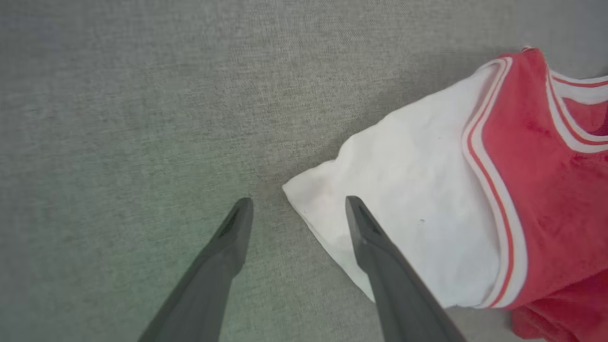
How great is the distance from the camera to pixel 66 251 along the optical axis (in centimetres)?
9.9

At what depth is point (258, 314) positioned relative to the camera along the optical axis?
0.390 ft

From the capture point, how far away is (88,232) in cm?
10.1

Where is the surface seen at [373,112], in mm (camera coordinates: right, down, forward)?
(40, -30, 132)

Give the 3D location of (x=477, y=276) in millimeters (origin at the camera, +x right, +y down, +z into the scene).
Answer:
(99, 64, 129)

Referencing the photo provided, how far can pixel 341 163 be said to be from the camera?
0.390 feet

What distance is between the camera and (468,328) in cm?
15.6

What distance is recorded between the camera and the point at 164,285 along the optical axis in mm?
108

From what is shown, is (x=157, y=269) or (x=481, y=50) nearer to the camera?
(x=157, y=269)

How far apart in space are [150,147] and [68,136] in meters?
0.035

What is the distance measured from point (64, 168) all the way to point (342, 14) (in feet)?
0.520

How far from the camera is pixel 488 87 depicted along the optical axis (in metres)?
0.137

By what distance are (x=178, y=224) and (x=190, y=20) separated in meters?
0.099

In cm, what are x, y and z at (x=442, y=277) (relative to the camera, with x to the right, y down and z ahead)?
(7.8, 6.3, 12.9)

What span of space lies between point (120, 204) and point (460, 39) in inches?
8.53

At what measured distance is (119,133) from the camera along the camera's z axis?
4.10 inches

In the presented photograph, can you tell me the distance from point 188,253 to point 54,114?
87 mm

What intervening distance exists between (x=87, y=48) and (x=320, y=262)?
15.4 cm

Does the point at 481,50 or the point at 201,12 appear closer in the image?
the point at 201,12

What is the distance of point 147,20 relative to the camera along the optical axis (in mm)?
108

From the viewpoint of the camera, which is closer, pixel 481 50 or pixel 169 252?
pixel 169 252
